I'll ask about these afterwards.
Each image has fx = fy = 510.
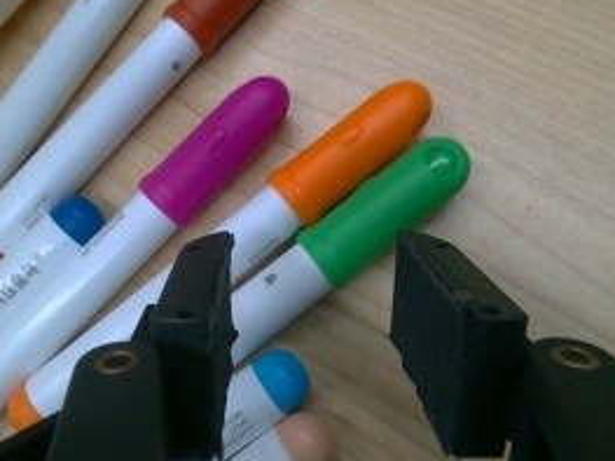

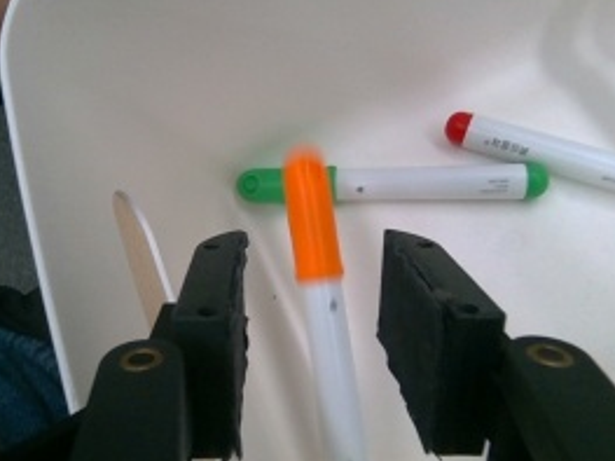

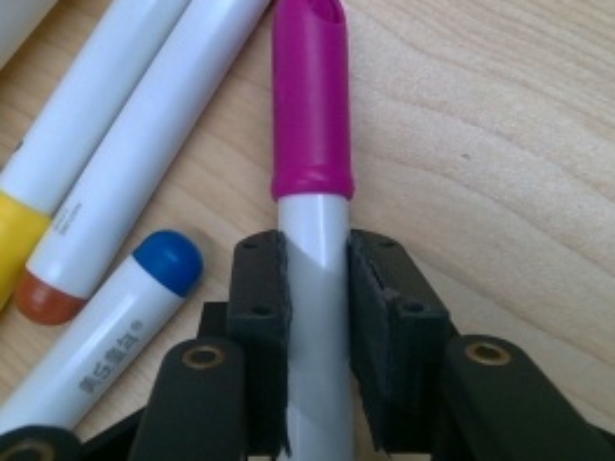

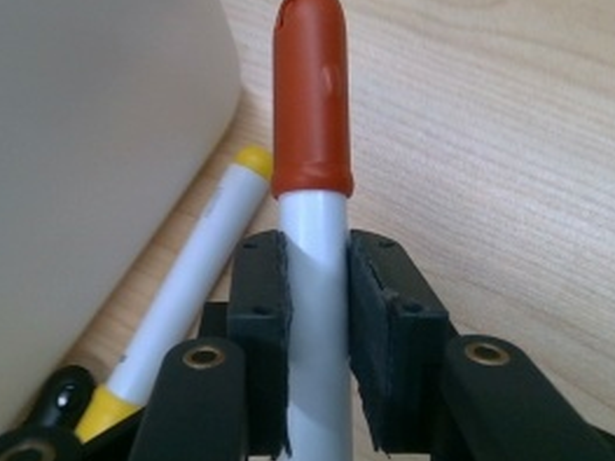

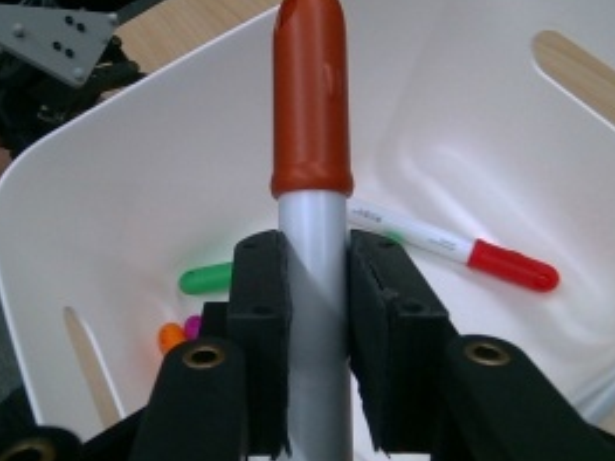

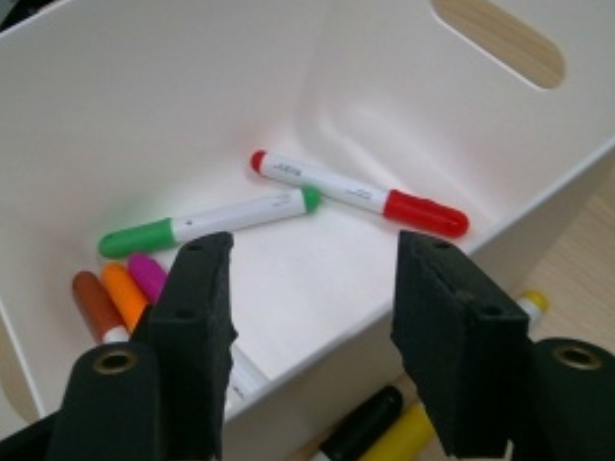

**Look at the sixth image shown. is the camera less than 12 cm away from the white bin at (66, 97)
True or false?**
False.

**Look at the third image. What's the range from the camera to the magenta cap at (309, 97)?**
8.8 cm.

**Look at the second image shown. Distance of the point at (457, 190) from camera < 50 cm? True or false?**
True.

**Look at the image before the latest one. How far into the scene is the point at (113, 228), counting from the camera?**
24.6 cm.

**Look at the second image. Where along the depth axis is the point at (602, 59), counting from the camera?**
24.3 cm.

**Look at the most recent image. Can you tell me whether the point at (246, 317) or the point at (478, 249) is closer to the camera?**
The point at (478, 249).

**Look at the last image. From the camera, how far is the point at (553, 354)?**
7.2 cm.

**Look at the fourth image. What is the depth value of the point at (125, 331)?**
16.5 cm.

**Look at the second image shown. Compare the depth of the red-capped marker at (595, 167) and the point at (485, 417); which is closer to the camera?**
The point at (485, 417).

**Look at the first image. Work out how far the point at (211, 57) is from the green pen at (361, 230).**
7.4 cm.

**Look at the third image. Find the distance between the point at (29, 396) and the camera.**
9.6 cm.

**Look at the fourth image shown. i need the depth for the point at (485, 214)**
16.3 cm.

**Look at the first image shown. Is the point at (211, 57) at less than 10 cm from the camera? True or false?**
False.

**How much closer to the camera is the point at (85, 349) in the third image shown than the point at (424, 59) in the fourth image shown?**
8.4 cm.

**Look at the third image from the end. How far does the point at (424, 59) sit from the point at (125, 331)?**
13.9 cm.

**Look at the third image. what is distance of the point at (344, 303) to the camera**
8.9 cm.

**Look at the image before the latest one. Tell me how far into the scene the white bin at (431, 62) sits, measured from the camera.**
28.4 cm.

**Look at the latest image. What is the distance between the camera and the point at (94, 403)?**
6.0 cm.

